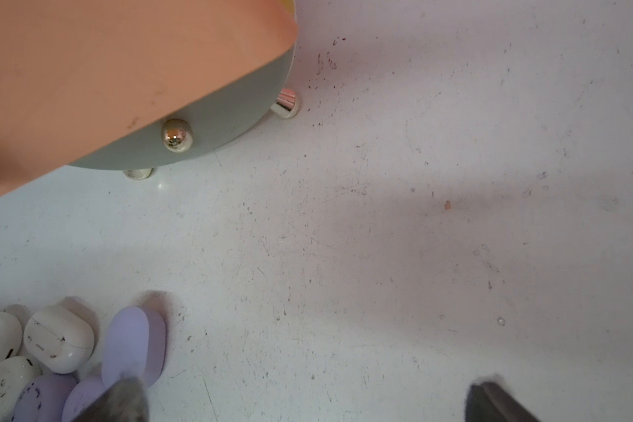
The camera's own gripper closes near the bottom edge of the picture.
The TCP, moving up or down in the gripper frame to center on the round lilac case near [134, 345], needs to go 11.0 cm down.
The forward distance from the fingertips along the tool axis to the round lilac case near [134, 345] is 12.0 cm.
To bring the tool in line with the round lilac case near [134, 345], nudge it left.
